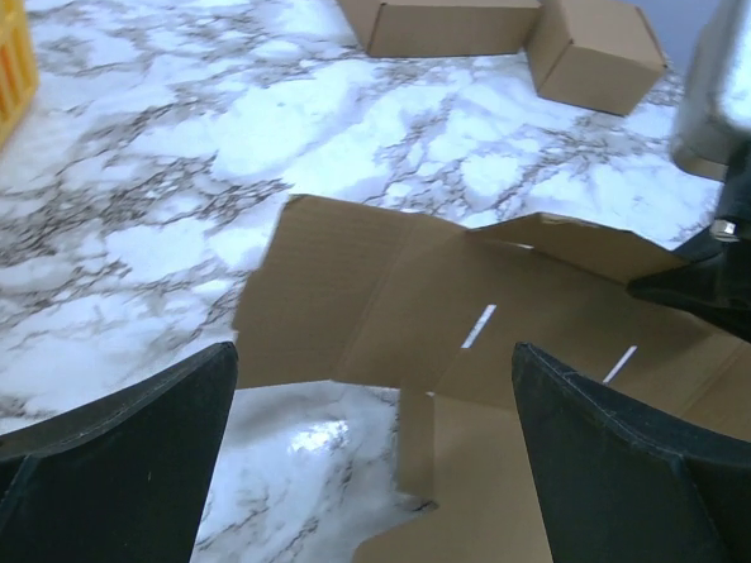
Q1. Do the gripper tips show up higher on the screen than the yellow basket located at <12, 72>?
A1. no

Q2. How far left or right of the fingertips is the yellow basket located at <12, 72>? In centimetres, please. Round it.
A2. left 22 centimetres

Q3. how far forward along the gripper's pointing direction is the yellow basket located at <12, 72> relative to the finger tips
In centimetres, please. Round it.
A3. 20 centimetres

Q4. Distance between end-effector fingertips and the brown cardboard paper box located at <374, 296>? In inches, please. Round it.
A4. 3 inches

